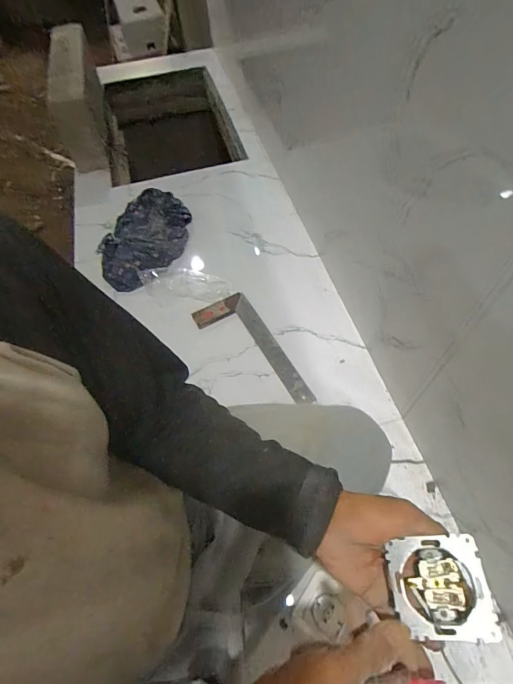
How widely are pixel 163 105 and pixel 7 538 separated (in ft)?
6.953

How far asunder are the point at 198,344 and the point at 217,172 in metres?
0.696

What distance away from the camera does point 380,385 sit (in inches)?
28.22

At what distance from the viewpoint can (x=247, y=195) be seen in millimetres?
1120

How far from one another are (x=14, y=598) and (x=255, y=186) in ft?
3.723

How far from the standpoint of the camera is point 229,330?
0.818 meters

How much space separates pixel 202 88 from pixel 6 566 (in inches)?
78.15

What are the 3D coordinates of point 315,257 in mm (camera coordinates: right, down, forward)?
(149, -212, 922)

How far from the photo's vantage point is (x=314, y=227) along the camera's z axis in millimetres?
1117

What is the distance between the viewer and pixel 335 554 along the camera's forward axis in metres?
0.328

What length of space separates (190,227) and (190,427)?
2.544 ft

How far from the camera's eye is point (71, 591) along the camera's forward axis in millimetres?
252

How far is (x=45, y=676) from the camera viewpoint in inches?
9.41

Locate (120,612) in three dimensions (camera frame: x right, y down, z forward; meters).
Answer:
(-0.116, 0.231, 0.314)

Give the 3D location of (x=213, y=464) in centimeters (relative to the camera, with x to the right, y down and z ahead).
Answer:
(-4.2, 12.0, 36.0)

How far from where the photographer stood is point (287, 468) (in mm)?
370

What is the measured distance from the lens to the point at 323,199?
3.539ft

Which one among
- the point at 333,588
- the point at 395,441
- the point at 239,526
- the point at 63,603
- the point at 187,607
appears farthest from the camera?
the point at 395,441

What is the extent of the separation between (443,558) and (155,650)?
0.287 m

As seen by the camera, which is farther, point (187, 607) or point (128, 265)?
point (128, 265)

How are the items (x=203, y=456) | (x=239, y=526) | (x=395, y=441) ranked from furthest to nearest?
(x=395, y=441) → (x=239, y=526) → (x=203, y=456)

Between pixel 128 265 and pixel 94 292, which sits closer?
pixel 94 292

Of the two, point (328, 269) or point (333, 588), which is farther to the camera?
point (328, 269)
